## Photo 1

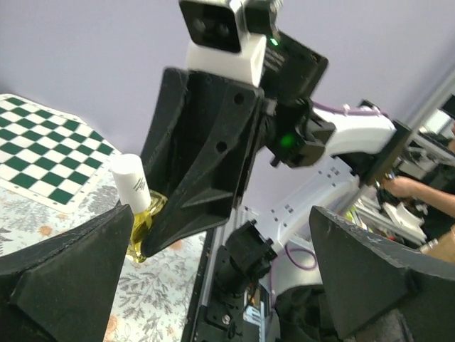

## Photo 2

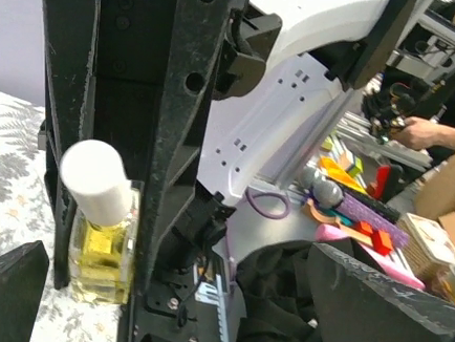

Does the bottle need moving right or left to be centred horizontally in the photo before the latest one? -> right
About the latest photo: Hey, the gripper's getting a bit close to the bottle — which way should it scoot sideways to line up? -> left
